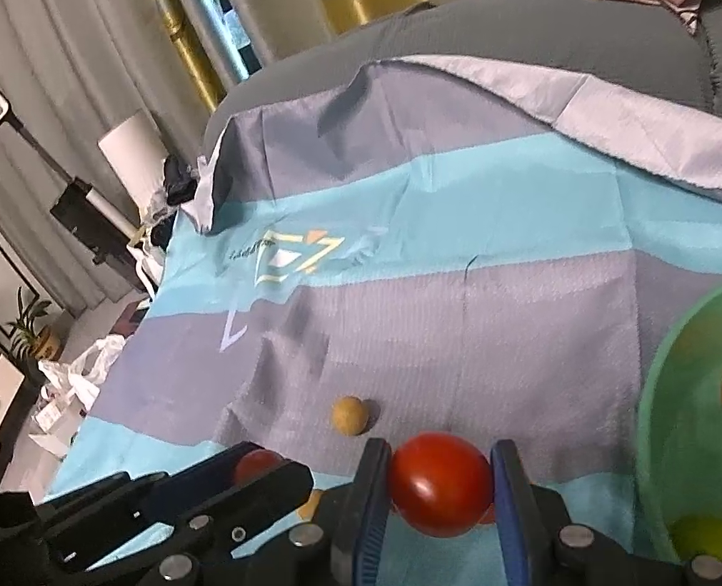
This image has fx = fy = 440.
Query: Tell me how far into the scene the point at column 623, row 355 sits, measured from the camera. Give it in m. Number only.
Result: 0.213
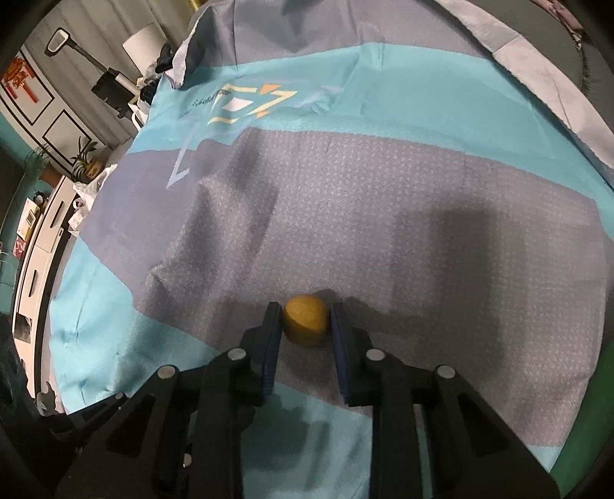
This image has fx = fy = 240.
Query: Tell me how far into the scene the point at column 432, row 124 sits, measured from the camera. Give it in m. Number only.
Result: 0.165
